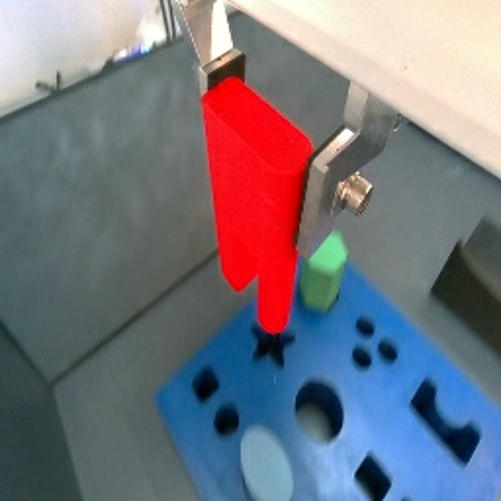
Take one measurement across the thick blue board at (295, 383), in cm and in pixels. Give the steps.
Real size: about 28.1 cm
Edges: (167, 383), (472, 383)
Apparent size = 472 - 167 = 305 px
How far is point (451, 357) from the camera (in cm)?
34.1
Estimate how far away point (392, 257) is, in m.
0.413
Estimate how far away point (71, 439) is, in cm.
31.7
